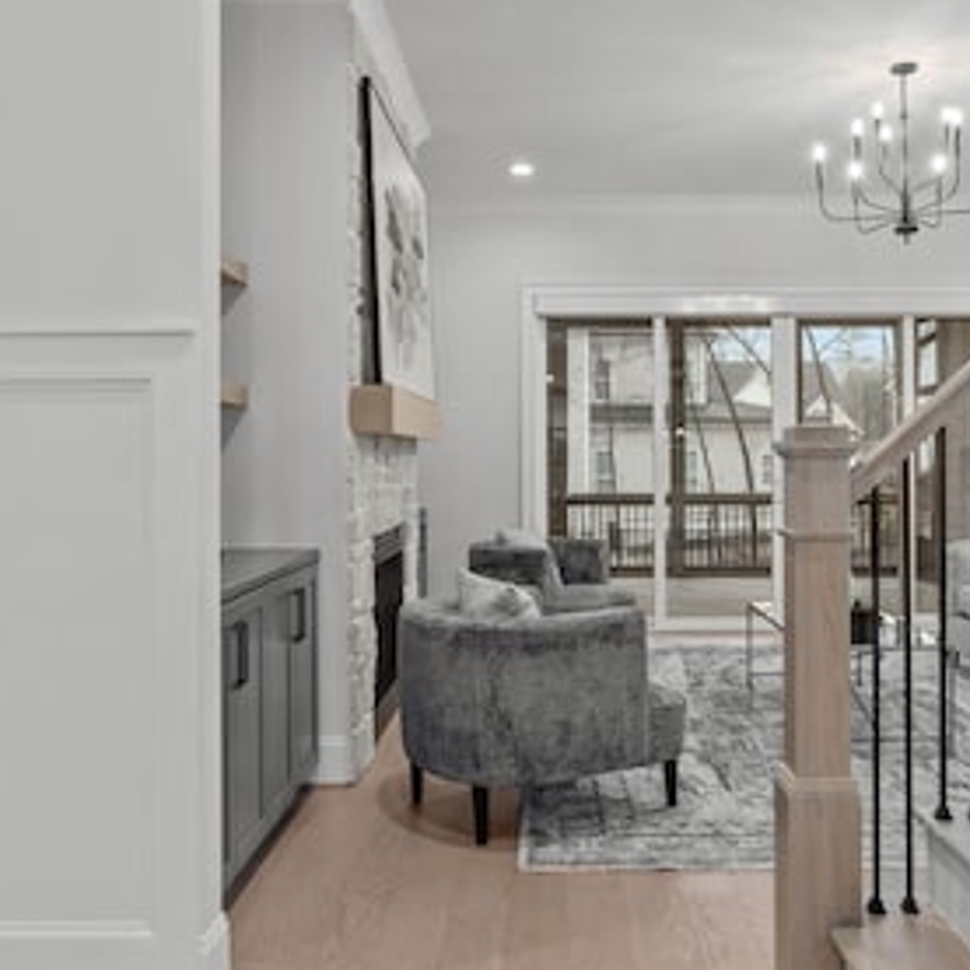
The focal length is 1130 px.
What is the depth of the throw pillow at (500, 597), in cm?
338.7
